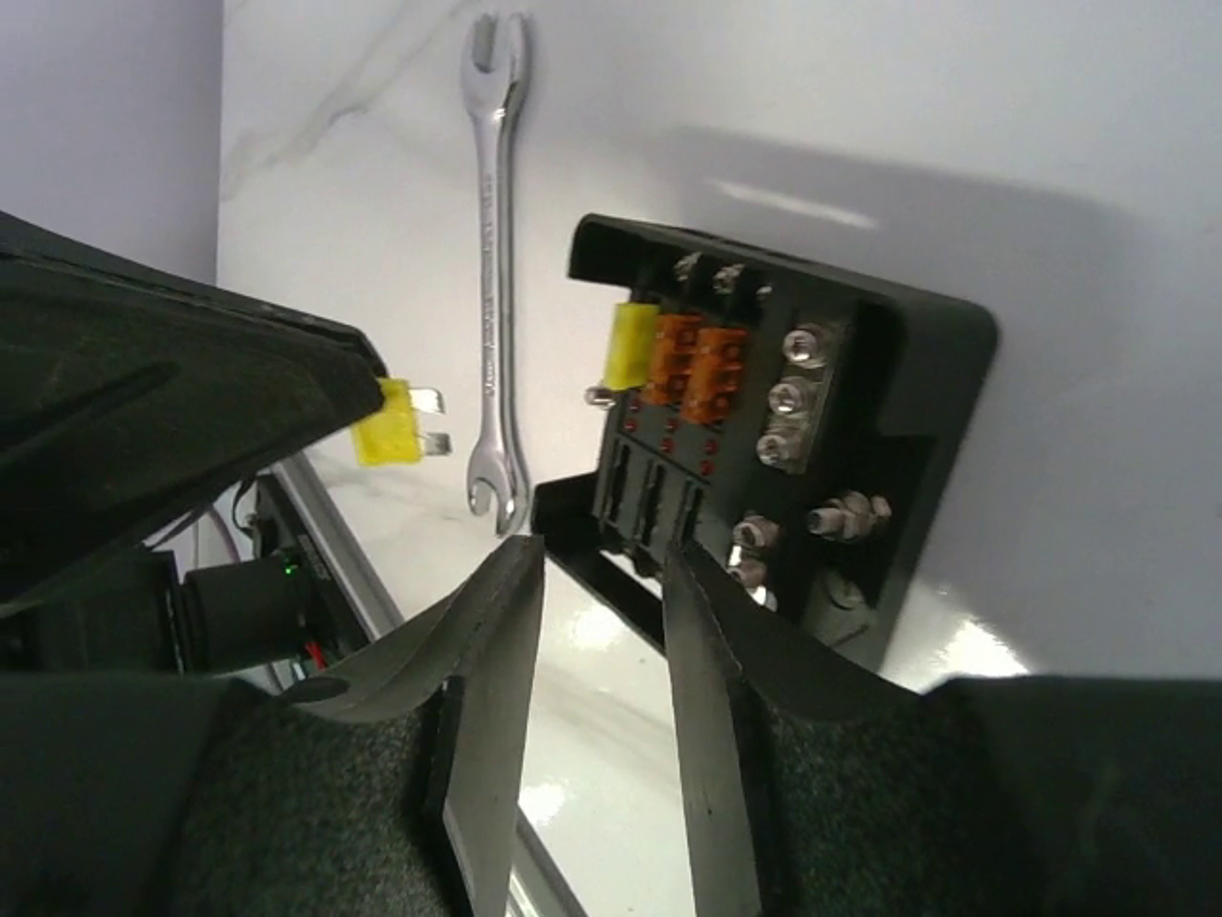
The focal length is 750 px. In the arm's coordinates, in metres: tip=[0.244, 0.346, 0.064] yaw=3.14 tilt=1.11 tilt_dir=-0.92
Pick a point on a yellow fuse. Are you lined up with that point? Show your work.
Yellow fuse: at (631, 348)
Spot straight below the gripper: (758, 525)
Gap right in the image ≈ -0.009 m
Gap up in the image ≈ 0.041 m
Image right, in the arm's axes = (cos(yaw), sin(yaw)) = (cos(3.14), sin(3.14)) = (-1.000, 0.002)
Image up, in the arm's axes = (-sin(yaw), cos(yaw)) = (-0.002, -1.000)
Move = gap right · image right + gap up · image up = -0.009 · (-1.000, 0.002) + 0.041 · (-0.002, -1.000) = (0.009, -0.041) m
New position = tip + move = (0.244, 0.346) + (0.009, -0.041) = (0.253, 0.305) m
Distance to move = √(0.009² + (-0.041)²) = 0.042 m
Lined up (within 0.02 m)? 0.042 ≥ 0.02, so no
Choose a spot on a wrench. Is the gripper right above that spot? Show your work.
Wrench: at (499, 52)
Spot straight below the gripper: (758, 525)
Gap right in the image ≈ -0.105 m
Gap up in the image ≈ 0.144 m
Image right, in the arm's axes = (cos(yaw), sin(yaw)) = (cos(3.14), sin(3.14)) = (-1.000, 0.002)
Image up, in the arm's axes = (-sin(yaw), cos(yaw)) = (-0.002, -1.000)
Move = gap right · image right + gap up · image up = -0.105 · (-1.000, 0.002) + 0.144 · (-0.002, -1.000) = (0.105, -0.144) m
New position = tip + move = (0.244, 0.346) + (0.105, -0.144) = (0.349, 0.202) m
Distance to move = √(0.105² + (-0.144)²) = 0.178 m
Lined up (within 0.02 m)? 0.178 ≥ 0.02, so no
